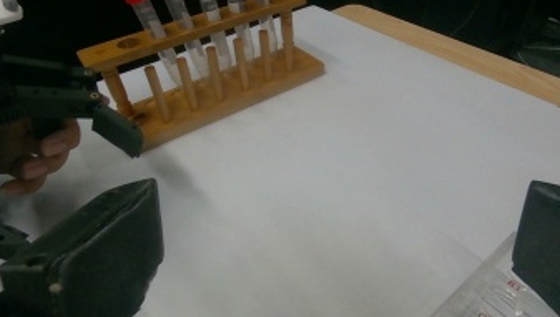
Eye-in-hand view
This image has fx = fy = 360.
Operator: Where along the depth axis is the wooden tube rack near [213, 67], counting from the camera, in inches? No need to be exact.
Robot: About 14 in.
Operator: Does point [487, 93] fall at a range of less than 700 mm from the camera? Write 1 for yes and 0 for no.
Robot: 1
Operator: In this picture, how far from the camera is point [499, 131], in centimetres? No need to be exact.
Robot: 34 cm from the camera.
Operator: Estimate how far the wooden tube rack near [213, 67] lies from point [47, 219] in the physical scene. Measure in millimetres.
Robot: They're about 200 mm apart.
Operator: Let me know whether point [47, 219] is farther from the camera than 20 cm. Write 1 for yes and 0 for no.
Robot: 1
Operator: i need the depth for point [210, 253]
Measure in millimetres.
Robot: It's roughly 269 mm from the lens.
